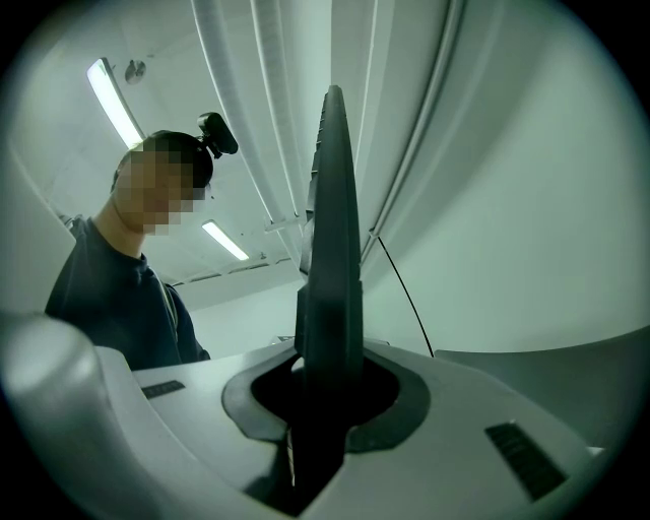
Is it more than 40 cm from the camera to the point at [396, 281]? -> Yep.
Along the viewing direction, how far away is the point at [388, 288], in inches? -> Approximately 44.9 in.
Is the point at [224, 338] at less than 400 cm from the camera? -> Yep.
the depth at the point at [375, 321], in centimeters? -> I'd say 148.9 cm.
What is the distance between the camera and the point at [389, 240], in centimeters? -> 100.4 cm, roughly.
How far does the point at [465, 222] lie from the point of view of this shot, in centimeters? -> I'd say 44.3 cm.
